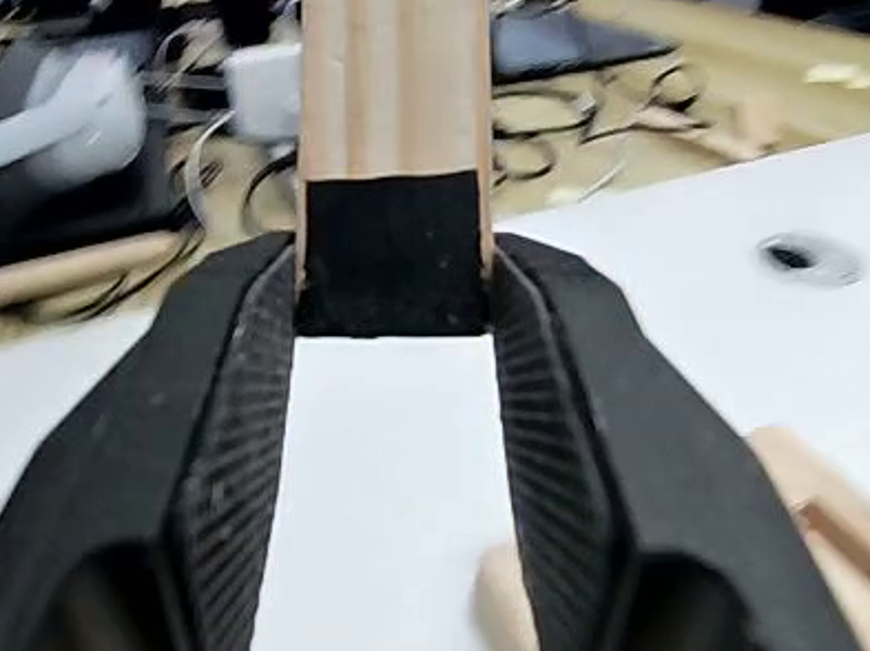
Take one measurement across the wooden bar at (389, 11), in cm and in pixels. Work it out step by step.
Actual size ≈ 3.0 cm
Endpoints: (306, 11), (488, 11)
Size in the image = 488 - 306 = 182 px
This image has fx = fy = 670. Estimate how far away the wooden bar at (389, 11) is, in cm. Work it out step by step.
Distance = focal length * actual size / size in the image = 670 * 3.0 / 182 = 11.0 cm
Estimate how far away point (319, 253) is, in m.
0.102
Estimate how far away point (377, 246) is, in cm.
10.1
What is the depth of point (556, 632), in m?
0.066
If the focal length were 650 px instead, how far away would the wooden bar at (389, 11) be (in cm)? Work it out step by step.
Distance = focal length * actual size / size in the image = 650 * 3.0 / 182 = 10.7 cm
